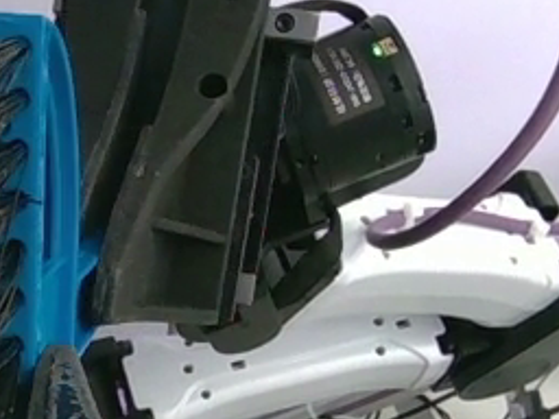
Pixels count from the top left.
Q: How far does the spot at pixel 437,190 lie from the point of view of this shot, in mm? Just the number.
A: 879
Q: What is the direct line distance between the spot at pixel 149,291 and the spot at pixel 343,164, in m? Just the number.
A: 0.132
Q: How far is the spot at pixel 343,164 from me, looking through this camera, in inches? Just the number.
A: 14.1
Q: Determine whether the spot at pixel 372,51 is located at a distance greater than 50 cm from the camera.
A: no
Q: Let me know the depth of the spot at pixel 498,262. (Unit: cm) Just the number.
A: 52.6
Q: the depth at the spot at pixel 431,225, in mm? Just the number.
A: 477
